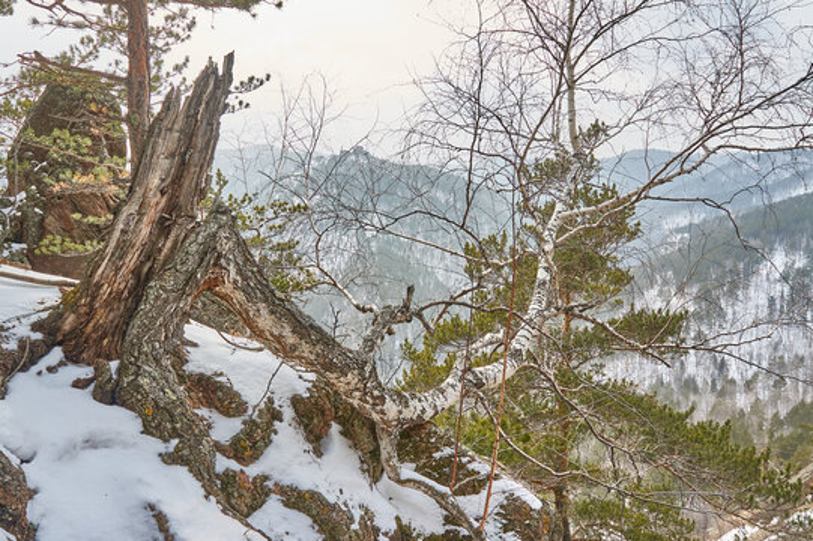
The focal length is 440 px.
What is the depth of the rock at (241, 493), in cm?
270.3
